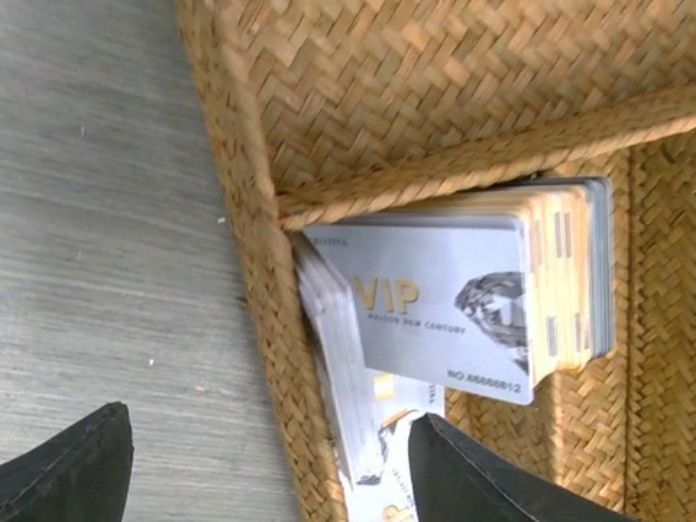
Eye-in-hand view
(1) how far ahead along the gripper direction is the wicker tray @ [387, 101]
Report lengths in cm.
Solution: 13.0 centimeters
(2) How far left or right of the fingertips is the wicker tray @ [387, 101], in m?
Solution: 0.041 meters to the right
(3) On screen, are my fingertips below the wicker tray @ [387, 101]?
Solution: yes
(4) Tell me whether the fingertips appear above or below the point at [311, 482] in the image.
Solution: above
